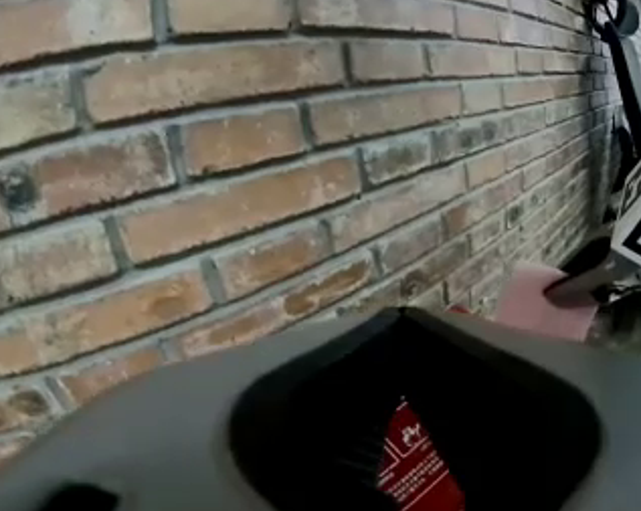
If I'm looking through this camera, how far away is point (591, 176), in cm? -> 72.0
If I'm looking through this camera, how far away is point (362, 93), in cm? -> 29.1
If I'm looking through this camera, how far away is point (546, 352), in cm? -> 6.9
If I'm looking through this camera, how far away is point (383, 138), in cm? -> 32.3
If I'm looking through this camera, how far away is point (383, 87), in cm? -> 29.9
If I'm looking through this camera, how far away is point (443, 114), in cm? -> 35.0
